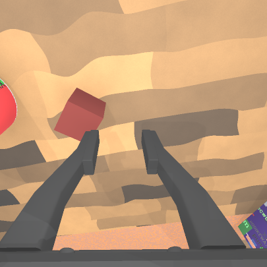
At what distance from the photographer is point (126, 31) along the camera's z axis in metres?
0.124

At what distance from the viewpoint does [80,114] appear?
5.11 inches

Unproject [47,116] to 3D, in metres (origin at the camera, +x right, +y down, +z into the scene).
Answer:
(-0.092, -0.019, 0.164)

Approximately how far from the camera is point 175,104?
0.551 ft

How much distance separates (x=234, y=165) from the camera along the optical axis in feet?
0.748

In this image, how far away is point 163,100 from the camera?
0.164 m

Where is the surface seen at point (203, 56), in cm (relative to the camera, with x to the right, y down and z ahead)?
(6.2, -7.1, 14.2)

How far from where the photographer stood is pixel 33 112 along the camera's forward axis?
159 mm

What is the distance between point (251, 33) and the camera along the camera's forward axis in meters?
0.134

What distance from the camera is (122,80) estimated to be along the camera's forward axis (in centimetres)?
14.8

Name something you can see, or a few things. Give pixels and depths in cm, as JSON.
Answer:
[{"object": "block", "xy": [80, 115], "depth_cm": 13.0}]

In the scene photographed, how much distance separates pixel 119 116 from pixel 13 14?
4.94 inches
